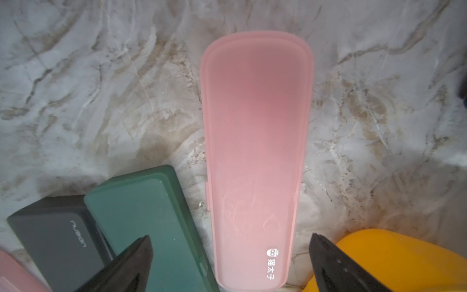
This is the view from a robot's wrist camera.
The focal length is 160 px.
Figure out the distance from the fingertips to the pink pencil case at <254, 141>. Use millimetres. 66 millimetres.
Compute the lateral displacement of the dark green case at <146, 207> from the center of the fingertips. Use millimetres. Left 68 millimetres.
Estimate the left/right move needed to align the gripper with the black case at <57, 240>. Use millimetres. Left 152 millimetres.
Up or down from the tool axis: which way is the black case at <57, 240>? Down.
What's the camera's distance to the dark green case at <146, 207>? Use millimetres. 132 millimetres.
